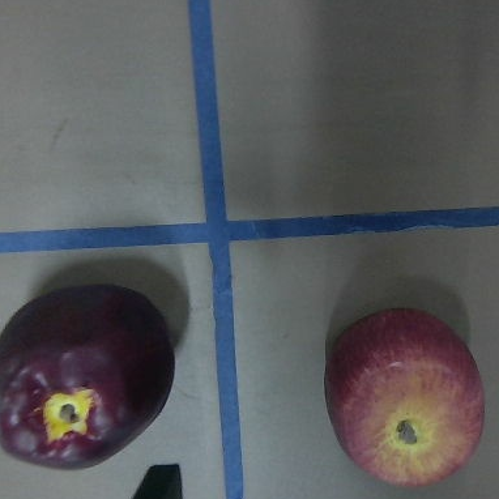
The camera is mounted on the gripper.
> Suppose the robot picks up the maroon apple at (79, 380), then the red apple at (404, 389). Which way does its hand move between the picks, right or left?
Right.
> Which direction in the camera image, right or left, would you advise sending the gripper so it ends up farther from the maroon apple at (79, 380)?
Right.
